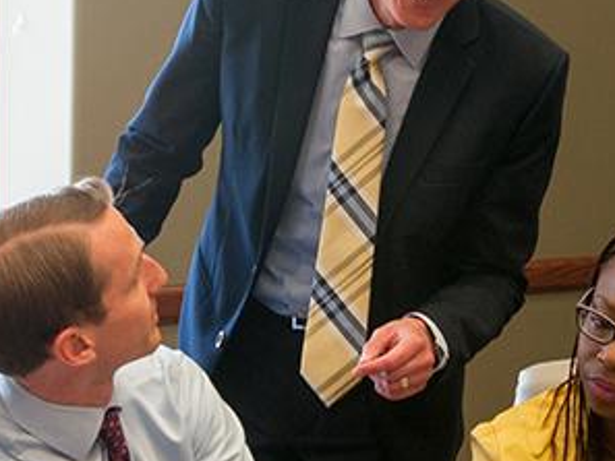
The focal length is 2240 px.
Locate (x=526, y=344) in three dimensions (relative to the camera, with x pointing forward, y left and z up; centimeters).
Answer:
(462, -45, -24)

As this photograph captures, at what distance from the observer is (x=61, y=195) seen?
7.47 feet

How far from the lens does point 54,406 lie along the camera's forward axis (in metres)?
2.20

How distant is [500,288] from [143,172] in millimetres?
474

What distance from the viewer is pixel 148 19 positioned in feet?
12.9

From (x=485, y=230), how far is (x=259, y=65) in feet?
1.18

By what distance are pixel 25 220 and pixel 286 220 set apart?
1.95 feet

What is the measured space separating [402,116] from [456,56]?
0.33 feet

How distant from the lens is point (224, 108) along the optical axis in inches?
111

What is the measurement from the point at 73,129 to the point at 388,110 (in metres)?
1.20

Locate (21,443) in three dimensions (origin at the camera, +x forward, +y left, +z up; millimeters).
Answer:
(2196, 279, -209)

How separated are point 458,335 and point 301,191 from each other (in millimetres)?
268

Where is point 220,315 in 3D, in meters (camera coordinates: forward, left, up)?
(2.80, 0.11, -0.11)

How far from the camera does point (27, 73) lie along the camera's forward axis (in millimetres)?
3938

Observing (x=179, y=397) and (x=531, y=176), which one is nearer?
(x=179, y=397)

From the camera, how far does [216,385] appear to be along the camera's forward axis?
9.19 feet

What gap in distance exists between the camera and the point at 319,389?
2696 mm

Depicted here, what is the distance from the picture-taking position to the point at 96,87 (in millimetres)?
3868

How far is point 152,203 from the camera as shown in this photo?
283 centimetres
